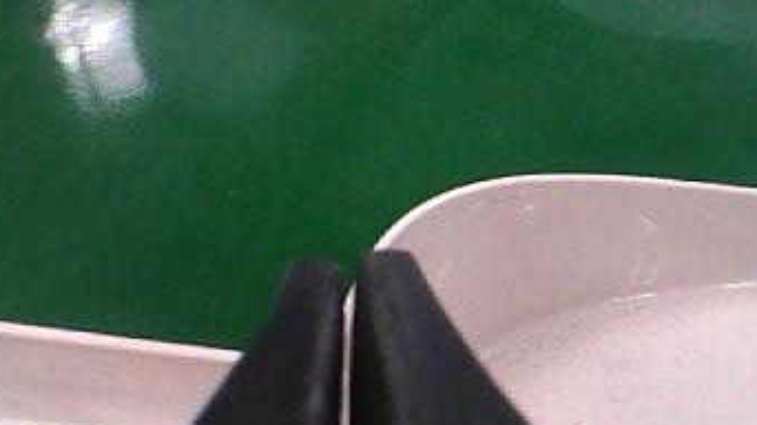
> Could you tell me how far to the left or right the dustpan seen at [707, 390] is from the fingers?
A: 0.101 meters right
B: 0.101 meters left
A
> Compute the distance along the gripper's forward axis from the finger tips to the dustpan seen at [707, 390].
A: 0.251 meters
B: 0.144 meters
B
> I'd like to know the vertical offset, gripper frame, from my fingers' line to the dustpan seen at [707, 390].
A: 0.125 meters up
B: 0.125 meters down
B
